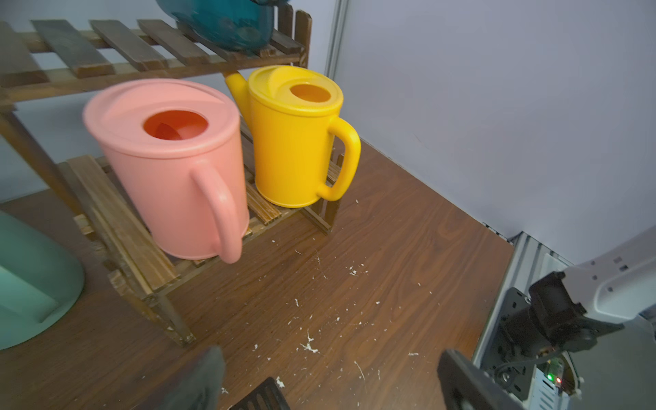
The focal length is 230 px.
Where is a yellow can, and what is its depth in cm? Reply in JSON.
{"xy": [290, 100], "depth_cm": 22.1}
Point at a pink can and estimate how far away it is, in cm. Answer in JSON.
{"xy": [162, 125], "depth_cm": 17.6}
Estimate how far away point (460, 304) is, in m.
0.46
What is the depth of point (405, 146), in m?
0.72
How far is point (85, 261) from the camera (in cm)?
35.9
